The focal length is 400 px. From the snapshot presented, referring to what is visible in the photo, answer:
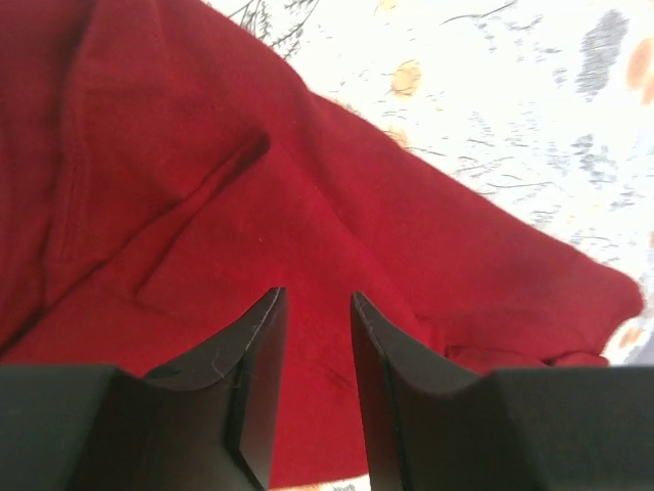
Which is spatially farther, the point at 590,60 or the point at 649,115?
the point at 649,115

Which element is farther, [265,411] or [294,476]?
[294,476]

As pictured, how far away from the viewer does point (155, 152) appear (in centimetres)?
14.2

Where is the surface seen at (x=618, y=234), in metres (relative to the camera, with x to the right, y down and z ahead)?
(0.311, -0.015, 0.411)

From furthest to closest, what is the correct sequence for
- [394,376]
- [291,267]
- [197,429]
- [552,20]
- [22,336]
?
1. [552,20]
2. [291,267]
3. [22,336]
4. [394,376]
5. [197,429]

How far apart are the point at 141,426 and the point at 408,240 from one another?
0.216 meters

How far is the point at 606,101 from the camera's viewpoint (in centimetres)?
30.3

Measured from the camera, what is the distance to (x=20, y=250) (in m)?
0.136

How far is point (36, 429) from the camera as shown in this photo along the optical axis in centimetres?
3.1

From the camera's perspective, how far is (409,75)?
7.89 inches

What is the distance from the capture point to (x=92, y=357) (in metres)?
0.161

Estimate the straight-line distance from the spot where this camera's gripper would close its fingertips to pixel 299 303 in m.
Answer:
0.058

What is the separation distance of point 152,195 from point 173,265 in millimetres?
29

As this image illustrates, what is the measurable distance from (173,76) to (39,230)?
2.78 inches

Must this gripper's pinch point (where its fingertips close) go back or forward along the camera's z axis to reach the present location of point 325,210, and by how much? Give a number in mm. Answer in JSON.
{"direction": "forward", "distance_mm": 40}

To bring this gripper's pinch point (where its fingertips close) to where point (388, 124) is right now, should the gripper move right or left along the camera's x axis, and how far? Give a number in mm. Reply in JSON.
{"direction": "right", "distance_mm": 37}

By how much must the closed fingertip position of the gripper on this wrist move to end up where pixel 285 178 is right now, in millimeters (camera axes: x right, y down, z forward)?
(-13, -48, 21)

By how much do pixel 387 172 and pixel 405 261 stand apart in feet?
0.204

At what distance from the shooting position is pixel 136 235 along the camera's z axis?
0.506ft

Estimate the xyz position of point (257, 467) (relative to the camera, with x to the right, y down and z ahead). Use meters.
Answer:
(-0.012, 0.043, 0.079)

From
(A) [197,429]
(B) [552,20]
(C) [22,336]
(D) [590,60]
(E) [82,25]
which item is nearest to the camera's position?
(A) [197,429]

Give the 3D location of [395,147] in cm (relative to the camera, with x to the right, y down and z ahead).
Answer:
(4.0, -5.2, 20.6)

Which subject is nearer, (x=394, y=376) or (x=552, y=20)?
(x=394, y=376)

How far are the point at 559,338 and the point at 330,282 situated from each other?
0.328 m

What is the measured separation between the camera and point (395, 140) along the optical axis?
0.695ft

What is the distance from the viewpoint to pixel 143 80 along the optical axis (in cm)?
13.2

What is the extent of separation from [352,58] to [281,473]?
0.242 metres
